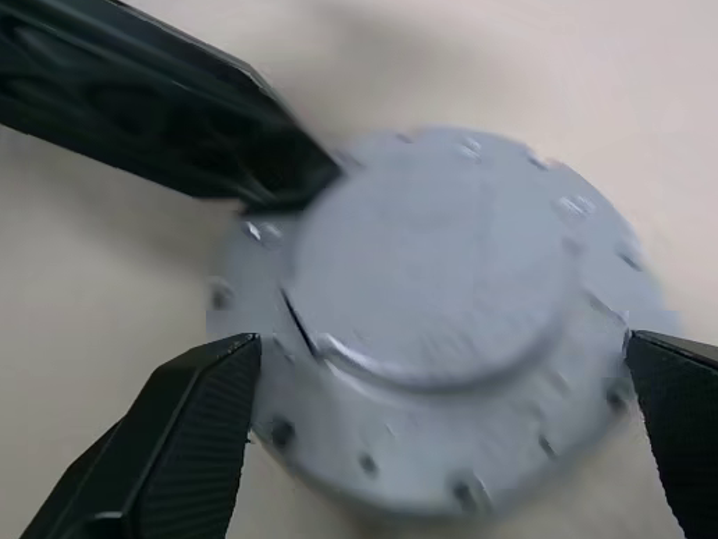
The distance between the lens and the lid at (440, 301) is 10.5 centimeters.
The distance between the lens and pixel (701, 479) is 7.2 centimeters.
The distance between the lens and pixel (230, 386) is 8.3 centimeters.
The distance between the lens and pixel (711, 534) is 6.9 centimeters.
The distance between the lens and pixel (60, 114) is 10.1 centimeters.
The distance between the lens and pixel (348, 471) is 8.9 centimeters.
